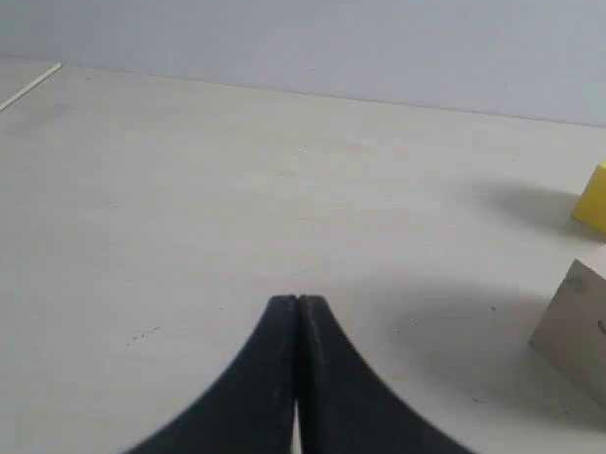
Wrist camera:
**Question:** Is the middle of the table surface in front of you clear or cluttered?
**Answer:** The middle of the table surface is clear.

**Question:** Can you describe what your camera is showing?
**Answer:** A mostly bare, pale tabletop with a dark gripper at the bottom, and a greyish-brown boxy object and a yellow object partly visible at the right edge.

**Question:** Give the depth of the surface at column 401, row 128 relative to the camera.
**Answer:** Roughly 601mm

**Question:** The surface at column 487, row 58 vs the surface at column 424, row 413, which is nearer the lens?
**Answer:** The surface at column 424, row 413

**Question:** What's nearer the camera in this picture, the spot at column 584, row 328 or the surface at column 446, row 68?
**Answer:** The spot at column 584, row 328

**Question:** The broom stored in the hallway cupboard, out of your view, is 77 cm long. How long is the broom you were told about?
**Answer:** 77 cm

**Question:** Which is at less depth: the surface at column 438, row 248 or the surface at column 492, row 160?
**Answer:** The surface at column 438, row 248

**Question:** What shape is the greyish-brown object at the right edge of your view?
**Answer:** Boxy, with flat sides

